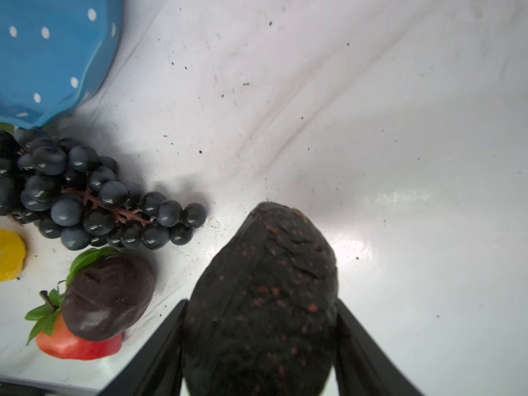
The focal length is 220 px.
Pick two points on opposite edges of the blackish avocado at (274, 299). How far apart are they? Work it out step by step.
Actual size ≈ 4.9 cm
Edges: (190, 299), (336, 299)
Apparent size = 336 - 190 = 146 px
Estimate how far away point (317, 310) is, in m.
0.067
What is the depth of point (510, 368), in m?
0.147
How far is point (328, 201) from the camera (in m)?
0.154
